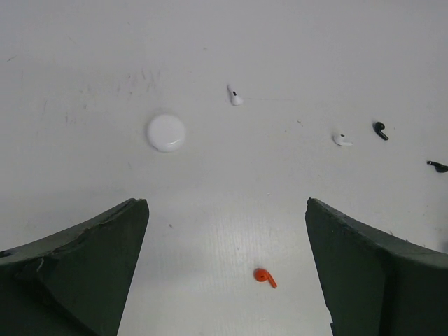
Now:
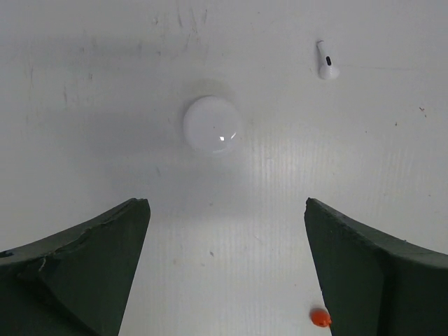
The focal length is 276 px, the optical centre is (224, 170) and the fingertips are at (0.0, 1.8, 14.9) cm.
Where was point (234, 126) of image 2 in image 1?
[181, 131]
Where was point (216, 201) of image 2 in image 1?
[172, 184]
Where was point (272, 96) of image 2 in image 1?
[204, 115]
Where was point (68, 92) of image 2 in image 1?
[69, 115]
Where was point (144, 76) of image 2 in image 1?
[121, 106]
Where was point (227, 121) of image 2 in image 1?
[176, 128]
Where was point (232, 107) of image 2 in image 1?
[179, 119]
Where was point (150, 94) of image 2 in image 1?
[125, 116]
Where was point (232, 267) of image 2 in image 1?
[187, 236]
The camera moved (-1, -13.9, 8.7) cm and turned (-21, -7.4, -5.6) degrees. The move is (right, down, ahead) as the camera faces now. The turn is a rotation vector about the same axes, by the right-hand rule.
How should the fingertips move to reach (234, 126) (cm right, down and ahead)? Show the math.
Same point in image 1: (181, 131)
Lens distortion: small
With the camera's turn undone = (181, 131) rotated by (21, 7.4, 5.6) degrees = (224, 15)
Disparity in y = 15 - 126 = -111 px
Pixels from centre = 15 - 170 = -155 px
Depth = (focal length * move down - pixels from centre * move ahead) / disparity = (276 * (-13.9) - (-155) * 8.7) / (-111) = (-3836.4 - (-1348.5)) / (-111) = -2487.9 / (-111) = 22.4 cm
Right of the camera = (x - centre x) * depth / focal length = (234 - 224) * 22.4 / 276 = 0.8 cm
Down from the camera = (y - centre y) * depth / focal length = (126 - 170) * 22.4 / 276 = -3.6 cm
From the fingertips = (right, down, depth) - fingertips = (0.8, -3.6, 22.4) - (0.0, 1.8, 14.9) = (0.8, -5.4, 7.5) cm
Between the fingers? no
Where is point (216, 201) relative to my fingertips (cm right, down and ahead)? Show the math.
Same point in image 1: (172, 184)
Lens distortion: small
With the camera's turn undone = (172, 184) rotated by (21, 7.4, 5.6) degrees = (211, 77)
Disparity in y = 77 - 201 = -124 px
Pixels from centre = 77 - 170 = -93 px
Depth = (focal length * move down - pixels from centre * move ahead) / disparity = (276 * (-13.9) - (-93) * 8.7) / (-124) = (-3836.4 - (-809.1)) / (-124) = -3027.3 / (-124) = 24.4 cm
Right of the camera = (x - centre x) * depth / focal length = (216 - 224) * 24.4 / 276 = -0.7 cm
Down from the camera = (y - centre y) * depth / focal length = (201 - 170) * 24.4 / 276 = 2.7 cm
From the fingertips = (right, down, depth) - fingertips = (-0.7, 2.7, 24.4) - (0.0, 1.8, 14.9) = (-0.7, 0.9, 9.5) cm
Between the fingers? no
